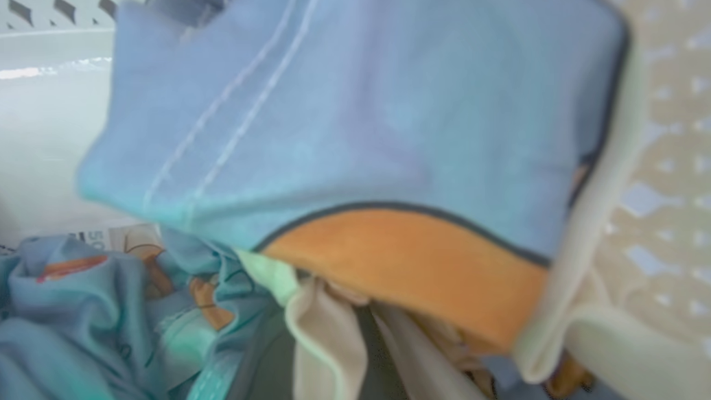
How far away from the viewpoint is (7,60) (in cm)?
10.7

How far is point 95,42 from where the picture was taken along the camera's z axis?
115 millimetres

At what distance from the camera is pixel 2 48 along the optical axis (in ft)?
0.34

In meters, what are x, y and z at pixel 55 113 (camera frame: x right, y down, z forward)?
(-0.115, -0.033, 0.118)

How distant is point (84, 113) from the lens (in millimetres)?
121

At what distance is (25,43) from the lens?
10.7cm

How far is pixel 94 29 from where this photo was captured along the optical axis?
113 mm

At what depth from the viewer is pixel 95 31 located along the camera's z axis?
0.11 metres

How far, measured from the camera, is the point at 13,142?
11.6 cm

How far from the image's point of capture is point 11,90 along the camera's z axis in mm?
111
